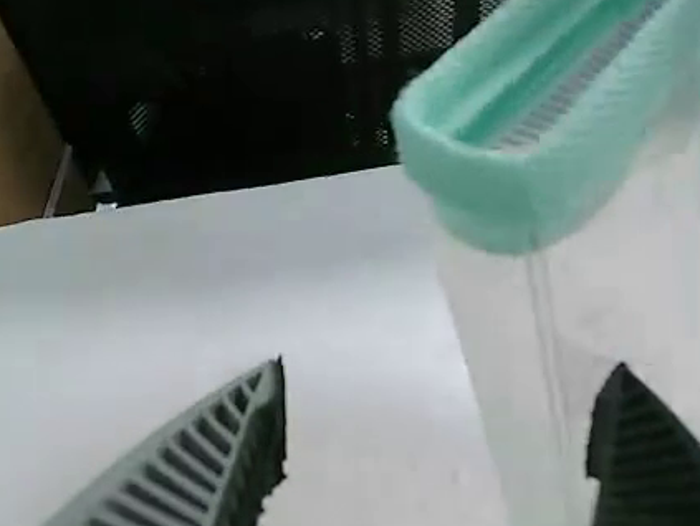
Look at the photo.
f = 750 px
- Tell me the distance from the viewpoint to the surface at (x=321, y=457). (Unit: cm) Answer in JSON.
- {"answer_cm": 31.7}
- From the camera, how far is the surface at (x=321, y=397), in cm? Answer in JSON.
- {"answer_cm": 34.2}
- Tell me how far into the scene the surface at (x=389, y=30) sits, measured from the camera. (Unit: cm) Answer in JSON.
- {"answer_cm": 49.0}
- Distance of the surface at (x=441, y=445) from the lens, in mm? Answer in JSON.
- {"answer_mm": 316}
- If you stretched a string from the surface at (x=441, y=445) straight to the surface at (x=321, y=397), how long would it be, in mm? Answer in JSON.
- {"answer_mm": 59}
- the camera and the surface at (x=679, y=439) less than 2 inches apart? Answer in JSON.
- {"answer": false}
